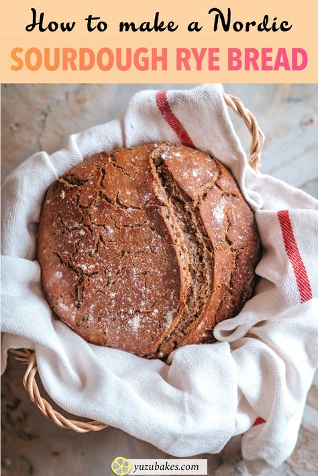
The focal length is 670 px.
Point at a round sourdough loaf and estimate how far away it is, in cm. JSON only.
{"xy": [146, 249], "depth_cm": 66.0}
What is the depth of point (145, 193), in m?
0.664
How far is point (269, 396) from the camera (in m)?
0.682
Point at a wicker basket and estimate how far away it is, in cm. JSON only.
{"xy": [32, 359], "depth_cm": 67.9}
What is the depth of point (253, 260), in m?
0.696
